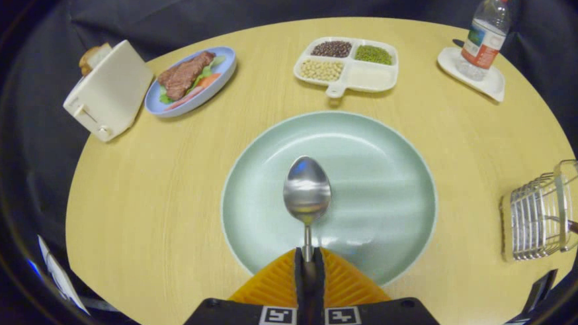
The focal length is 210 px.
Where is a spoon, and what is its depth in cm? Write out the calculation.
Location: (307, 204)
Endpoints: (284, 202), (323, 214)
Span in pixels = sqrt((323 - 284)^2 + (214 - 202)^2) = 41 px
True span ≈ 3.2 cm
Distance = focal length * true span / span in pixels = 210 * 3.2 / 41 = 16.4 cm
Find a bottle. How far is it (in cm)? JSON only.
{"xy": [472, 63], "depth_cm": 26.1}
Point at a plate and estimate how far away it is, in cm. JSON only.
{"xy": [375, 227], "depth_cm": 19.1}
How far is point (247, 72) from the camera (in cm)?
34.8
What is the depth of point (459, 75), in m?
0.297
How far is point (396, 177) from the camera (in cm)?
21.4
